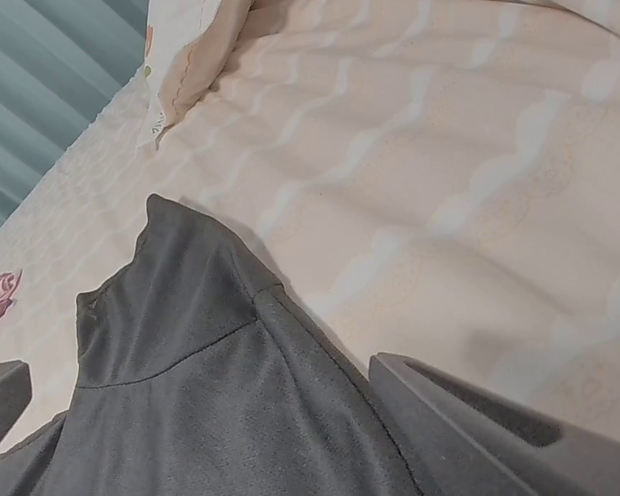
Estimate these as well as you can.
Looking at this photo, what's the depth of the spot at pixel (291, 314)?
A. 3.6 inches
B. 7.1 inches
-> B. 7.1 inches
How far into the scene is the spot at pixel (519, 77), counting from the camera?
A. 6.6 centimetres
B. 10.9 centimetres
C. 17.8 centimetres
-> C. 17.8 centimetres
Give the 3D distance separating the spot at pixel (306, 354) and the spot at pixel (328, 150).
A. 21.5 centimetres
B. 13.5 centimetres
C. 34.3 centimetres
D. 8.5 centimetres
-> B. 13.5 centimetres
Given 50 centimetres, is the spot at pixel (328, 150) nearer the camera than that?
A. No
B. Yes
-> B. Yes
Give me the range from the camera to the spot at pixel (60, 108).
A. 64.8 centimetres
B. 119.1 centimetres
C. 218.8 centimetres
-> B. 119.1 centimetres
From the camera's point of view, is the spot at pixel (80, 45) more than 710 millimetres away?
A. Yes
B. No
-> A. Yes
